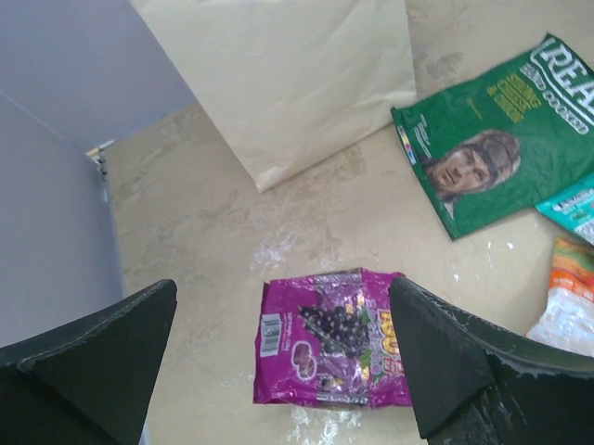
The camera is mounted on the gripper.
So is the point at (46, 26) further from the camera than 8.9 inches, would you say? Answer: yes
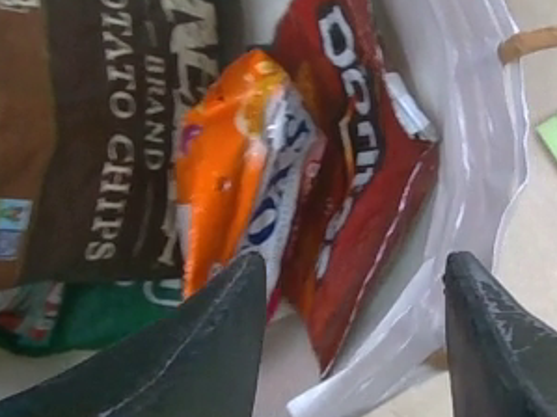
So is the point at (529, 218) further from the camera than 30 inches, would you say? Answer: no
